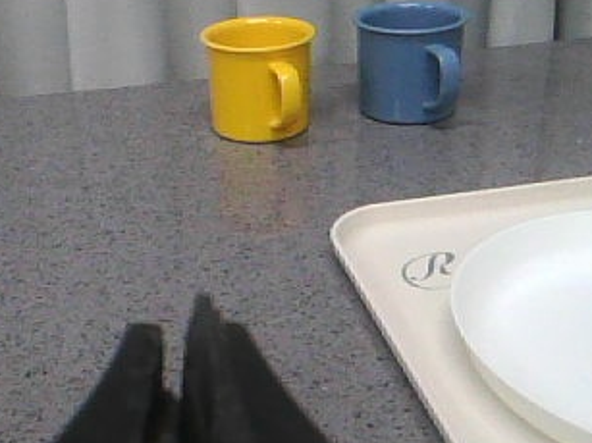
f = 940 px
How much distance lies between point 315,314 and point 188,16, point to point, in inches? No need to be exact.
Approximately 15 in

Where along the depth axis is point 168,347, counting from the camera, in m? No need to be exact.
Approximately 0.42 m

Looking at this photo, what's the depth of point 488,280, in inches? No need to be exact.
Approximately 17 in

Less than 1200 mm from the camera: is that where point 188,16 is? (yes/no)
Yes

